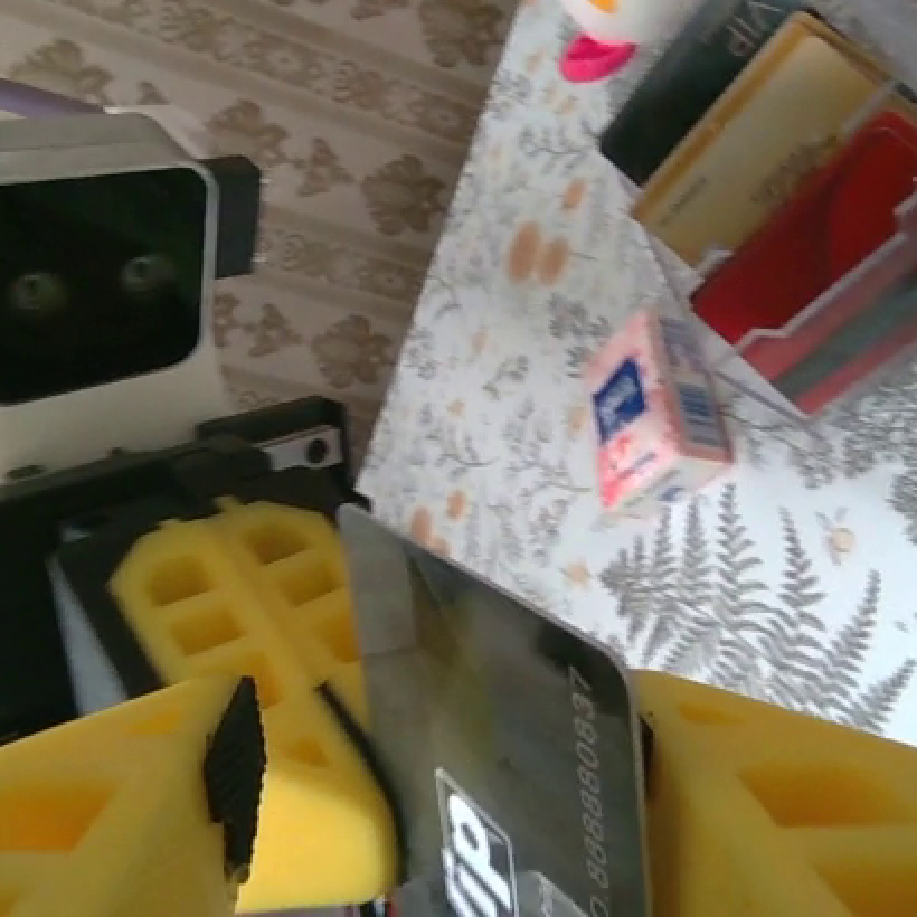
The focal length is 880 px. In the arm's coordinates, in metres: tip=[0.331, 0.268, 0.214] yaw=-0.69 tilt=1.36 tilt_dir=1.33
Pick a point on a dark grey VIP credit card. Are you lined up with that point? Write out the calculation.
Dark grey VIP credit card: at (511, 728)
Going straight down, the gripper lands: right of the image
Error right in the image: about 0.013 m (as if seen from straight overhead; perspective puts the point's pixel left of the landing spot)
Error up in the image: about -0.005 m
Image right, in the arm's axes = (cos(yaw), sin(yaw)) = (cos(-0.69), sin(-0.69)) = (0.771, -0.637)
Image up, in the arm's axes = (-sin(yaw), cos(yaw)) = (0.637, 0.771)
Move = error right * image right + error up * image up = 0.013 * (0.771, -0.637) + (-0.005) * (0.637, 0.771) = (0.007, -0.012) m
New position = tip + move = (0.331, 0.268) + (0.007, -0.012) = (0.338, 0.256) m
Length of the move = sqrt(0.007^2 + (-0.012)^2) = 0.014 m
Lined up (within 0.02 m)? 0.014 < 0.02, so yes
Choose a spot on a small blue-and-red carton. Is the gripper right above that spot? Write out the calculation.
Small blue-and-red carton: at (654, 401)
Going straight down, the gripper lands: right of the image
Error right in the image: about -0.128 m
Error up in the image: about 0.171 m
Image right, in the arm's axes = (cos(yaw), sin(yaw)) = (cos(-0.69), sin(-0.69)) = (0.771, -0.637)
Image up, in the arm's axes = (-sin(yaw), cos(yaw)) = (0.637, 0.771)
Move = error right * image right + error up * image up = -0.128 * (0.771, -0.637) + 0.171 * (0.637, 0.771) = (0.010, 0.213) m
New position = tip + move = (0.331, 0.268) + (0.010, 0.213) = (0.341, 0.481) m
Length of the move = sqrt(0.010^2 + 0.213^2) = 0.213 m
Lined up (within 0.02 m)? 0.213 >= 0.02, so no
